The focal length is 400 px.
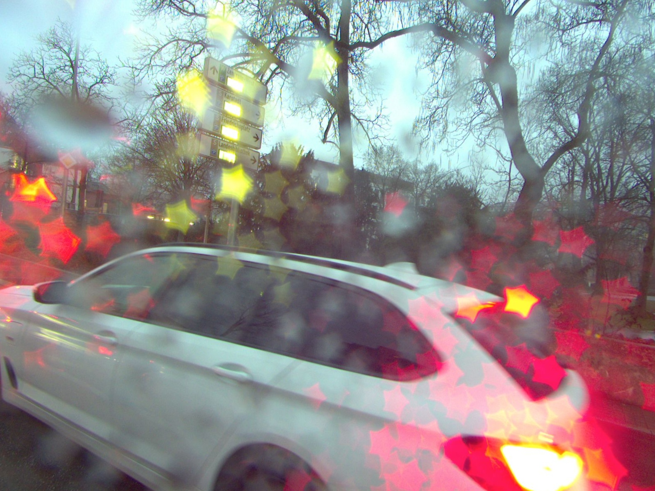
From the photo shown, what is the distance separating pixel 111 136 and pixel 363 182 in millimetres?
29083

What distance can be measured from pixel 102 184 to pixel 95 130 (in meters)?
1.81

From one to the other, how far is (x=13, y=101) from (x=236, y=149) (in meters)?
11.3

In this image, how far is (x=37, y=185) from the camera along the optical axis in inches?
542

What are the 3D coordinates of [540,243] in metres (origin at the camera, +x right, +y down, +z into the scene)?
(3.97, -0.04, 7.44)

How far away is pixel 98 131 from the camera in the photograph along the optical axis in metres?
14.5

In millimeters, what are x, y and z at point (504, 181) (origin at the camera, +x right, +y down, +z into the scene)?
(4816, -1669, 10894)

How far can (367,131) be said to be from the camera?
195 cm

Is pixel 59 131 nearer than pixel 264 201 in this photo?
Yes

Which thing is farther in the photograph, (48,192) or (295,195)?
(295,195)

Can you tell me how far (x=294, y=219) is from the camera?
30908 mm

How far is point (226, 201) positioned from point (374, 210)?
16515 millimetres

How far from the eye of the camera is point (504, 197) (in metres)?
10.4

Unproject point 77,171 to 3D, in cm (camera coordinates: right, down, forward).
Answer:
(-873, -249, 1436)

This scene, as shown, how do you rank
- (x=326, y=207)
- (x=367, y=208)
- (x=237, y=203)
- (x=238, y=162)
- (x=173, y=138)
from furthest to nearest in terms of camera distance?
(x=367, y=208) > (x=326, y=207) > (x=237, y=203) > (x=238, y=162) > (x=173, y=138)

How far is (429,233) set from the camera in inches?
316

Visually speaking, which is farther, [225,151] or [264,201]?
[264,201]

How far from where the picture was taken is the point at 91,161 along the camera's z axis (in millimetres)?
14524

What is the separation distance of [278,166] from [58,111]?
18.8m

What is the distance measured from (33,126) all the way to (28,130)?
0.62ft

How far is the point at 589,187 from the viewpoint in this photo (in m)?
13.2

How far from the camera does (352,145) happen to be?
1934mm

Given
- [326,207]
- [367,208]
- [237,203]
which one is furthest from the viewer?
[367,208]
